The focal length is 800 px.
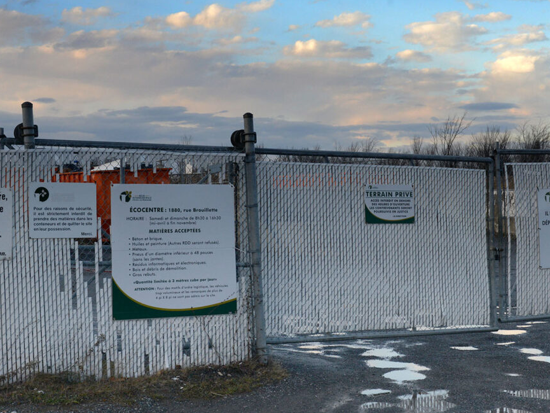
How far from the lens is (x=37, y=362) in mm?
7506

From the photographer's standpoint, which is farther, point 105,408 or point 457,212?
point 457,212

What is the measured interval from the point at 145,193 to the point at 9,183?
1.24 m

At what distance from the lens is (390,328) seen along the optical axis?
29.4ft

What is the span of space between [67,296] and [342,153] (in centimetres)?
294

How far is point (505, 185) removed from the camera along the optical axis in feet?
31.8

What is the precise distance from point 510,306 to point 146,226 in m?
4.58

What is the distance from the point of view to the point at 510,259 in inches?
386

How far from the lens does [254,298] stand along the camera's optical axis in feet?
27.2

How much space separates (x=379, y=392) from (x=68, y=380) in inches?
114

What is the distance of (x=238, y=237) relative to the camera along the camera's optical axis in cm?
837

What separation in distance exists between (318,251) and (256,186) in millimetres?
986

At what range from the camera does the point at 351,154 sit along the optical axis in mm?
8298

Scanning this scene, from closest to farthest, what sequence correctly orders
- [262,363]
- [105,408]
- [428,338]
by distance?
1. [105,408]
2. [262,363]
3. [428,338]

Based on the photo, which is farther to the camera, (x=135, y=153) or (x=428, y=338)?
(x=428, y=338)

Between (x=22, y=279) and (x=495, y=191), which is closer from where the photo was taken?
(x=22, y=279)

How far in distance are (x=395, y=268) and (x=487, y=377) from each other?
165 cm

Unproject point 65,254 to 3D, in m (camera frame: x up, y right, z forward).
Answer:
(-0.45, -1.95, 7.63)

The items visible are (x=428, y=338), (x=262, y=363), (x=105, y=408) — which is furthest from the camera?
(x=428, y=338)

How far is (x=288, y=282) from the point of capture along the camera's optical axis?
846 centimetres

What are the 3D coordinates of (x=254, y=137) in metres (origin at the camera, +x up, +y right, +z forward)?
(0.71, -0.21, 8.36)

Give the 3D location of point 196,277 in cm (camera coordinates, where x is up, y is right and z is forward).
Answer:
(-72, -79, 810)

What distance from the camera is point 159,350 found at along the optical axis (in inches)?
312
